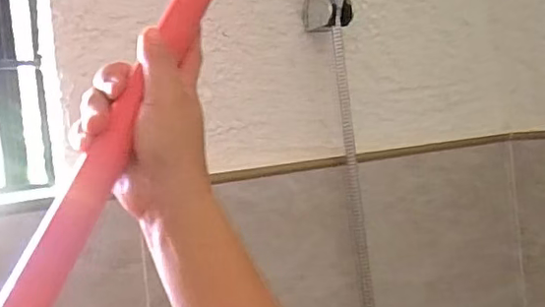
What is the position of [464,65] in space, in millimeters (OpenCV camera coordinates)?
(292, -134, 831)

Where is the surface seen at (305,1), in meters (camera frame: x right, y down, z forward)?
(0.043, -0.200, 0.716)

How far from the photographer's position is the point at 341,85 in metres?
0.706

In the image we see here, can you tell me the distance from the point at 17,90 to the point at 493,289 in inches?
28.42

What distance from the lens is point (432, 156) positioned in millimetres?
781

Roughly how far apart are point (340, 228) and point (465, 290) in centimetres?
25.1

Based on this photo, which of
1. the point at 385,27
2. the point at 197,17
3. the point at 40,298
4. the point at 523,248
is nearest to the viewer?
the point at 40,298

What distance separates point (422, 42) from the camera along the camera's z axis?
804mm

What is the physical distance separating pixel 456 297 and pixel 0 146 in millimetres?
651

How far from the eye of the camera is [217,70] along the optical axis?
25.56 inches

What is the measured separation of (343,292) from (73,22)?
0.457m

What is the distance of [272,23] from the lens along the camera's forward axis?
69.2 cm

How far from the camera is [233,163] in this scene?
65.1cm

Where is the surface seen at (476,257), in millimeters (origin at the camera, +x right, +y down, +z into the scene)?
(301, 152, 823)

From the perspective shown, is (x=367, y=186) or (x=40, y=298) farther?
(x=367, y=186)

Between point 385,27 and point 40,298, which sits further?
point 385,27

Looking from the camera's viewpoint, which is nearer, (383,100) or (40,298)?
(40,298)

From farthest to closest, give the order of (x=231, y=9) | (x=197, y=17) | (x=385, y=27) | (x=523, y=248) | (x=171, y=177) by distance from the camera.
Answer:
1. (x=523, y=248)
2. (x=385, y=27)
3. (x=231, y=9)
4. (x=197, y=17)
5. (x=171, y=177)

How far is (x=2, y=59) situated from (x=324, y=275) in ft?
1.552

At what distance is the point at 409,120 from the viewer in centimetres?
81.6

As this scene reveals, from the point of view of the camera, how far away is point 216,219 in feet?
1.116

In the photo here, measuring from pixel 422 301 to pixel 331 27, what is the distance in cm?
40.8

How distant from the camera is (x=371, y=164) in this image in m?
0.716
